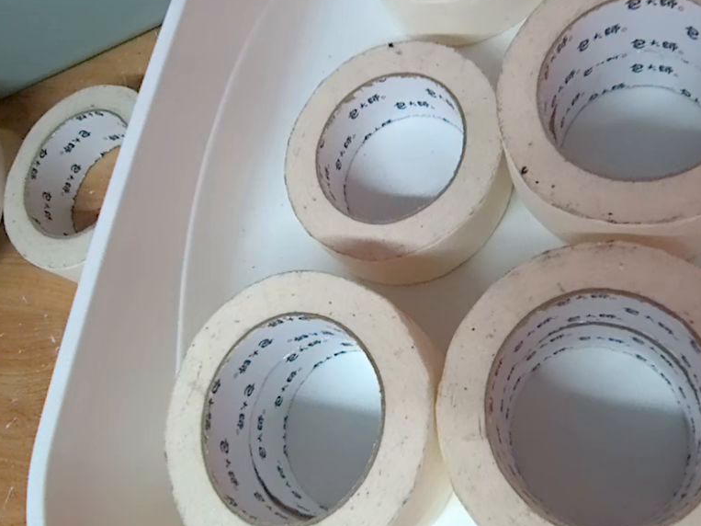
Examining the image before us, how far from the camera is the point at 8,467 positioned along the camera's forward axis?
39.1 cm

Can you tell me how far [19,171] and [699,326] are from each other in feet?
1.31

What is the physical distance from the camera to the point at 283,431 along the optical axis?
326 millimetres

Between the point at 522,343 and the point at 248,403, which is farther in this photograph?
the point at 248,403

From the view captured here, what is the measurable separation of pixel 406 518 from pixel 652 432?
119mm

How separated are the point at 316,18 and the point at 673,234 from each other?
0.890 ft

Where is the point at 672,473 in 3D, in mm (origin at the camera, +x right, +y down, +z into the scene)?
(141, 85, 252)

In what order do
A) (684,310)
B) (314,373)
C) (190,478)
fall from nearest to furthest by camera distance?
(684,310) → (190,478) → (314,373)

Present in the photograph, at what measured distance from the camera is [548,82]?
268 mm

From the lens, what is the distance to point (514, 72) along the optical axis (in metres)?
0.26

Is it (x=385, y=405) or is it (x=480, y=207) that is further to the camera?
(x=480, y=207)

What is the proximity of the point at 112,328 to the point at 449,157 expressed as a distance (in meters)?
0.19

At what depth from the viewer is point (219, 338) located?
27.5cm

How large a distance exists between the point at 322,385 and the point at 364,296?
91 mm

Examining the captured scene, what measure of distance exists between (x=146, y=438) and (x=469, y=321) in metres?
0.17

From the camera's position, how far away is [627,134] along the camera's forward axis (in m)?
0.31

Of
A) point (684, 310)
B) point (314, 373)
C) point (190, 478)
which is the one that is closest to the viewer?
point (684, 310)

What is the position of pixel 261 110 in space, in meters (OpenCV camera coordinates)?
(-0.051, -0.084, 0.384)

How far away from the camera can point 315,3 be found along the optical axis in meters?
0.41

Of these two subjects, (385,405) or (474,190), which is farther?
(474,190)

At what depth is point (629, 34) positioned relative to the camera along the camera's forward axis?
0.27 meters

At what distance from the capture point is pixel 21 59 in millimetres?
469

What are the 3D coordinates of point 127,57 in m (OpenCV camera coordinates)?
(-0.158, -0.137, 0.473)
